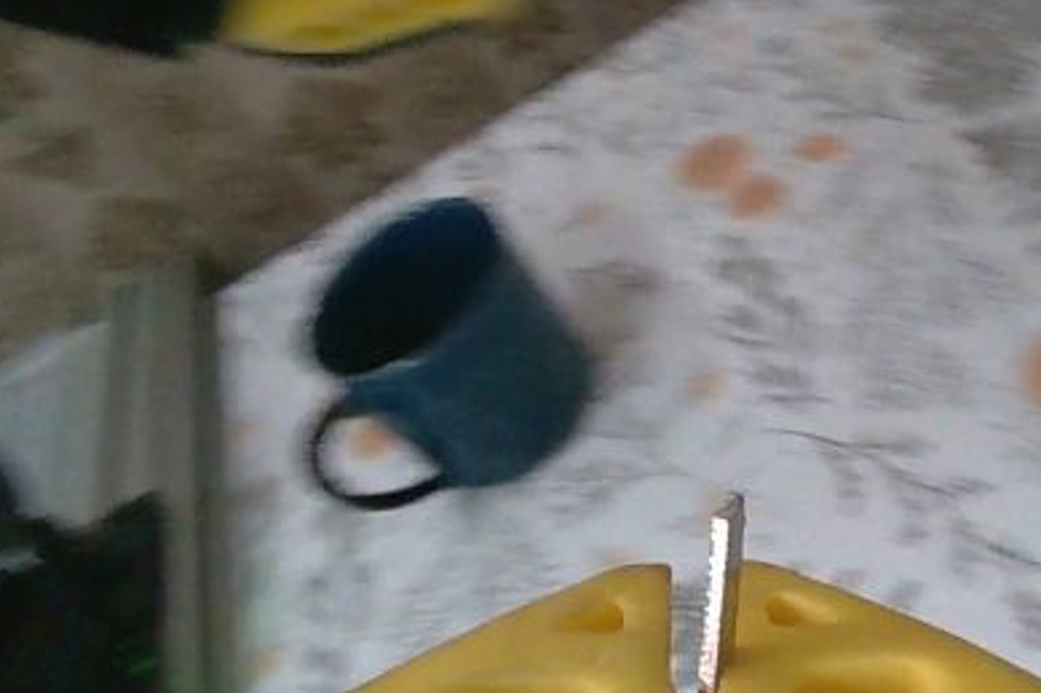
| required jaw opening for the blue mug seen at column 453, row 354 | 0.10 m. |
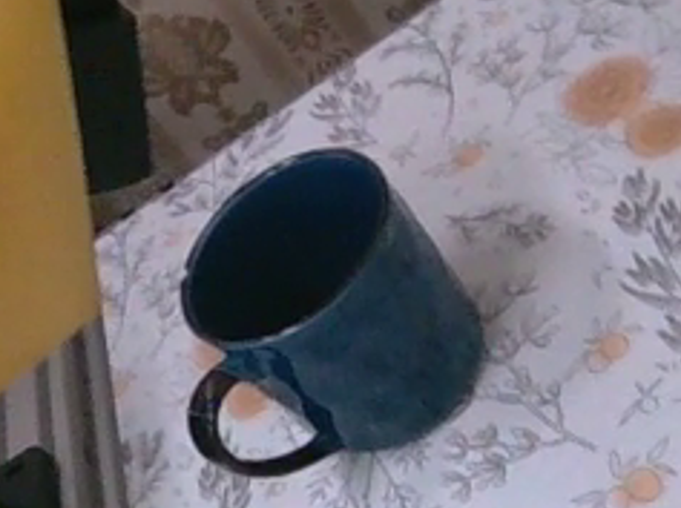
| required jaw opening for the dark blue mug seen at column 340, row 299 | 0.10 m. |
